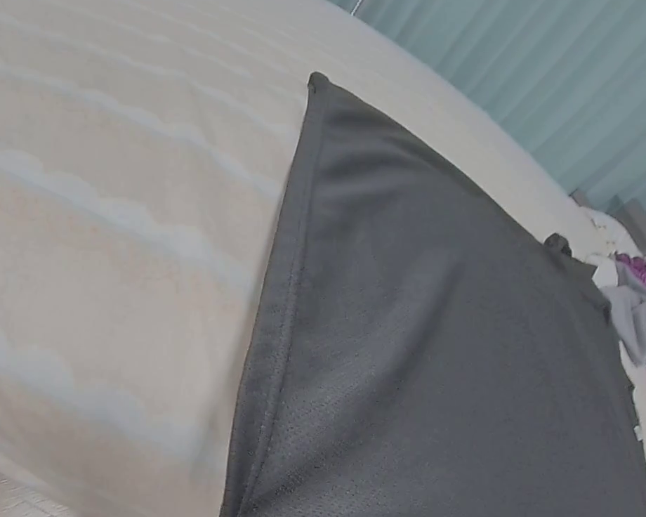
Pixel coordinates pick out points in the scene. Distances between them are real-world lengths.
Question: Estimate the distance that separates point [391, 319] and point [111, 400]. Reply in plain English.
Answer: Just about 13.5 cm.

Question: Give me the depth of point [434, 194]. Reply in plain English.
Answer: Depth: 31.2 cm.

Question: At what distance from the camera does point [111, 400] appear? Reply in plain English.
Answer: It's 10.3 cm away.

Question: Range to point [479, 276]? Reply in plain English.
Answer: Its depth is about 27.7 cm.

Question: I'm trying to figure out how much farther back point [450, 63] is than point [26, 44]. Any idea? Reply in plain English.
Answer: Depth difference is 136.6 cm.

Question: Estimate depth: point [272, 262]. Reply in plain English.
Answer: Roughly 17.2 cm.

